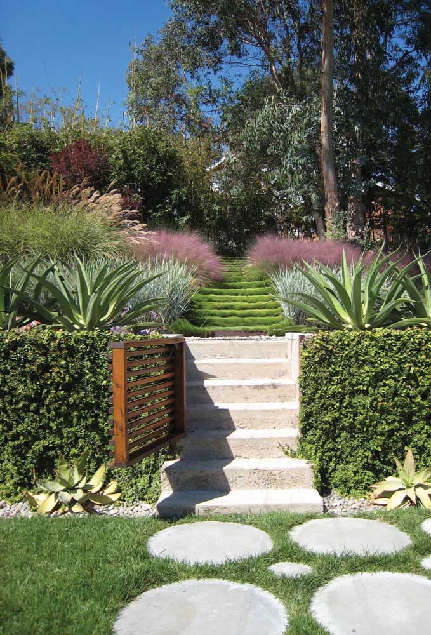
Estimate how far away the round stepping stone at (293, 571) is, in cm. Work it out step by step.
Edge pixels: (269, 568), (312, 571)
Real size ≈ 24.8 cm
Size in pixels = sqrt((312 - 269)^2 + (571 - 568)^2) = 43 px
Focal length ≈ 490 px
Distance from the camera = focal length * real size / size in pixels = 490 * 24.8 / 43 = 282.6 cm
